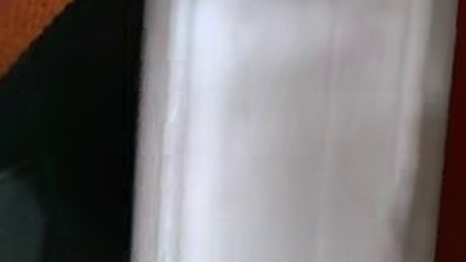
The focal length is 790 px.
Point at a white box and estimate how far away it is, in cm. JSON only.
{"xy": [298, 143], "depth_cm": 7.9}
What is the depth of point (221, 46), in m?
0.076
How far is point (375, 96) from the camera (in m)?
0.077
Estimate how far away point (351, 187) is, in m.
0.079
